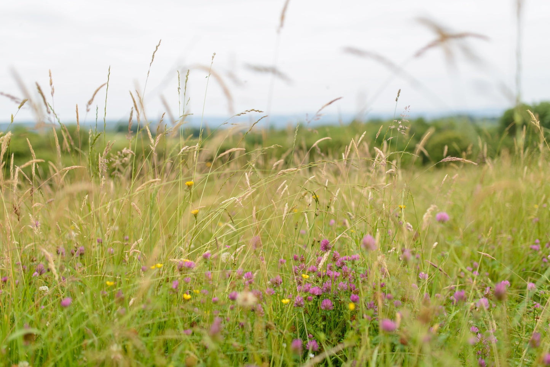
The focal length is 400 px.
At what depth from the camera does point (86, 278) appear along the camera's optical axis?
1574 millimetres

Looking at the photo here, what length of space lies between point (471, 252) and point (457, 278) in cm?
63

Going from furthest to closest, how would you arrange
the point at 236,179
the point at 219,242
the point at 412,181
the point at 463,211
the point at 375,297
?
the point at 236,179
the point at 463,211
the point at 219,242
the point at 412,181
the point at 375,297

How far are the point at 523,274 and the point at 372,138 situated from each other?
30.2 feet

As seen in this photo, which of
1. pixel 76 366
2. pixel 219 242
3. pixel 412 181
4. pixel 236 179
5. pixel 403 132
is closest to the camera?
pixel 76 366

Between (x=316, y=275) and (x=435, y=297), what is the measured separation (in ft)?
1.62

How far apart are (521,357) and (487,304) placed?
8.2 inches

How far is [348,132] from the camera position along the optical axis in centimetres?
315

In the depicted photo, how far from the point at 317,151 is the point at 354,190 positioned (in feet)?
2.96

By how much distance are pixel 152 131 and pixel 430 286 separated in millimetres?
2676

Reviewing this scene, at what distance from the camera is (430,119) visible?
51.9ft

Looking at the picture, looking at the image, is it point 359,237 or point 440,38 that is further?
point 440,38

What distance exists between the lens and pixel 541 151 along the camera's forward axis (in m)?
2.77

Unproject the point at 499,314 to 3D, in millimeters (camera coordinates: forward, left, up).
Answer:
(1296, -734, -429)

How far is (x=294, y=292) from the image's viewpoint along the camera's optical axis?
156 centimetres

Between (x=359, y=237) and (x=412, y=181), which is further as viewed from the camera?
(x=412, y=181)

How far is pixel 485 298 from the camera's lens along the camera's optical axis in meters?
1.51

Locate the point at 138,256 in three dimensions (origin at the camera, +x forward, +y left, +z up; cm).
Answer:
(168, 58, -31)

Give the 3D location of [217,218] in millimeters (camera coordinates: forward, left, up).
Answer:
(2672, 390, -238)

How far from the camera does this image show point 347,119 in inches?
127

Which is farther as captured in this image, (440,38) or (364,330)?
(440,38)

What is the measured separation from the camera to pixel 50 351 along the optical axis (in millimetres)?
1209

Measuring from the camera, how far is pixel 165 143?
205 centimetres
